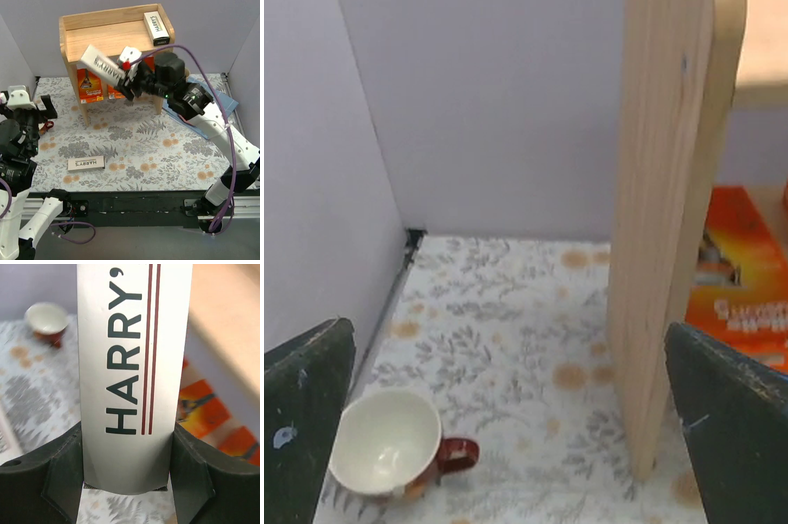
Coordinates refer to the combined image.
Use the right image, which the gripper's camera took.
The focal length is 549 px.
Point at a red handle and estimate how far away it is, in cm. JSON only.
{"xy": [465, 449], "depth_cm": 52.0}
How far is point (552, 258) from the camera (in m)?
0.799
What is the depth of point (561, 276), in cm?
77.4
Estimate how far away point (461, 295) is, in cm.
76.2
